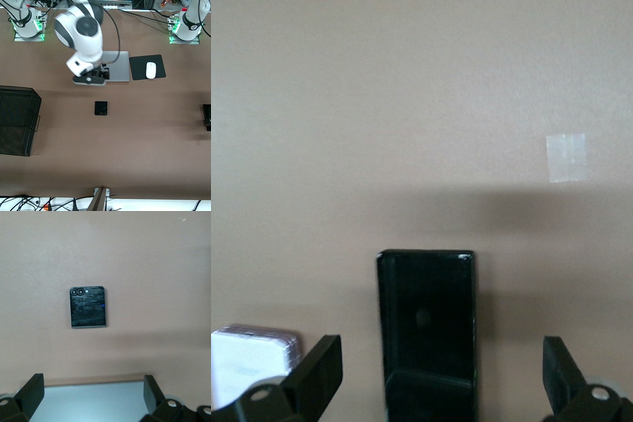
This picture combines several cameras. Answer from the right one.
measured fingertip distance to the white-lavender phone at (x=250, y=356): 207 millimeters
